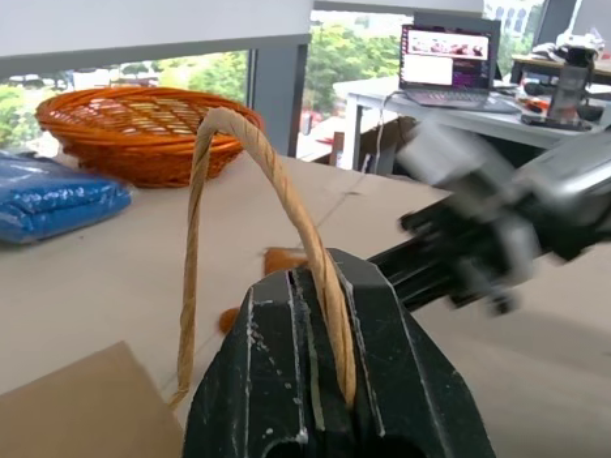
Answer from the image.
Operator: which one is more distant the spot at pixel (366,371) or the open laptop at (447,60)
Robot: The open laptop at (447,60) is further.
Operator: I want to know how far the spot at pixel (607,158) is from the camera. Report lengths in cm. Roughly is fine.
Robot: Somewhere near 29 cm.
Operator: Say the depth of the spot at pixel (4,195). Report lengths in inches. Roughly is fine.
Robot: Depth: 17 in.
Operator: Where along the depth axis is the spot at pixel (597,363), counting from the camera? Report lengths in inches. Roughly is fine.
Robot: Close to 15 in.
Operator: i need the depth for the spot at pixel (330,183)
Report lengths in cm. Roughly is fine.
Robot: I'd say 68 cm.
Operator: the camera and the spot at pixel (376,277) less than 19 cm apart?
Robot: Yes
